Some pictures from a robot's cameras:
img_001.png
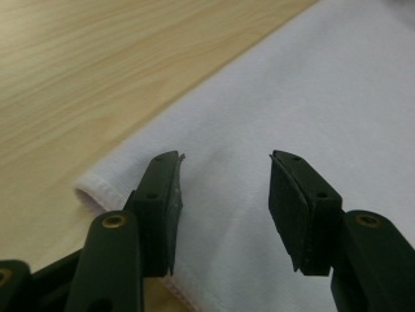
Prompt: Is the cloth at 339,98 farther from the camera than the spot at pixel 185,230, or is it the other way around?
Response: The cloth at 339,98

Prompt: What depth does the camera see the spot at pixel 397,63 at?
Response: 24.4cm

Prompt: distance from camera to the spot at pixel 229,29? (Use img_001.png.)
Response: 20.3cm

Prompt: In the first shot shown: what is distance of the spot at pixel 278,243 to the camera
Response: 11.5cm

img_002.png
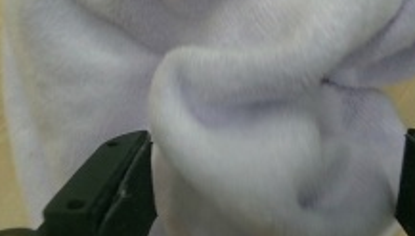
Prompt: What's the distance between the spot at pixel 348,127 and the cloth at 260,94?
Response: 3.1cm

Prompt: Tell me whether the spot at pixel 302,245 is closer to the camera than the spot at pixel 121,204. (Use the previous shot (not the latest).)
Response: Yes

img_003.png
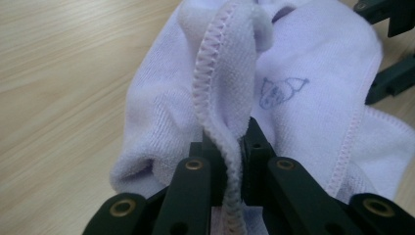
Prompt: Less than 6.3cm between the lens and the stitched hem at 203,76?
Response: No

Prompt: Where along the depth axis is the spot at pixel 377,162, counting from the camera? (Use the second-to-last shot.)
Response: 10.5cm

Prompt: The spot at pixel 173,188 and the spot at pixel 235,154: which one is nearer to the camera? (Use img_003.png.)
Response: The spot at pixel 173,188

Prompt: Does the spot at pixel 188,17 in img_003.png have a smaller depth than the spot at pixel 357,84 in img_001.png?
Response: Yes

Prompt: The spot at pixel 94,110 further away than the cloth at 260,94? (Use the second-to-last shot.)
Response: Yes

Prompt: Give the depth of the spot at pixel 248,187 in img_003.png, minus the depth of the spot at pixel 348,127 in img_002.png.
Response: -2.4cm

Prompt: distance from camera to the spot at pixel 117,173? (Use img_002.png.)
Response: 8.4cm

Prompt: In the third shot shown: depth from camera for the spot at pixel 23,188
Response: 11.7cm

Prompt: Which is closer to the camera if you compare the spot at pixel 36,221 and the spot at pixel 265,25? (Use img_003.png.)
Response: The spot at pixel 265,25

